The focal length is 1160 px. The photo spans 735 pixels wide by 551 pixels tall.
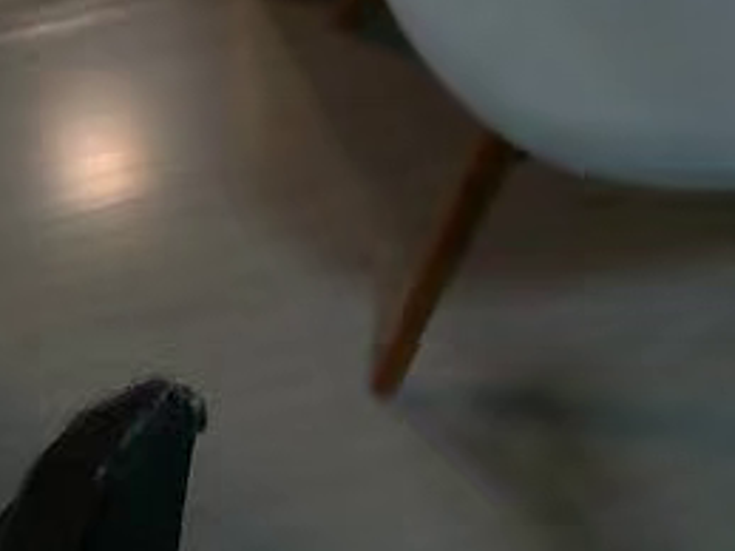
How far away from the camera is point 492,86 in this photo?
512 mm

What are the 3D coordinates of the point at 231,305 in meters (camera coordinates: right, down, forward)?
(-0.110, 0.024, 0.944)

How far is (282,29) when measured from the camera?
1083 mm

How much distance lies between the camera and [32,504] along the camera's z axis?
0.282 feet

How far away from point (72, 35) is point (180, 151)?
0.163 m

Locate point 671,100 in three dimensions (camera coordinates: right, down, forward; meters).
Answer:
(0.136, -0.078, 0.515)

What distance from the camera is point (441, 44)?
20.36 inches

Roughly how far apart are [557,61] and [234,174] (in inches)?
20.73

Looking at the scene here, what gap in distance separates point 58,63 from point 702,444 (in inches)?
25.52

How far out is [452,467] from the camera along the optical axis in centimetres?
88.8

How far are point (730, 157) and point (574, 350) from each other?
428mm

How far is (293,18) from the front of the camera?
1089mm

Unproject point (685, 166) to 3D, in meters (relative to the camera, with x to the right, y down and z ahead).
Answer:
(0.144, -0.049, 0.518)

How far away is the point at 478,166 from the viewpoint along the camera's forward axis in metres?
0.728

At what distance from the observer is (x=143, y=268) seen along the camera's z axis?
0.956 metres

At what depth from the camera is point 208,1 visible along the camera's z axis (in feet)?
3.593
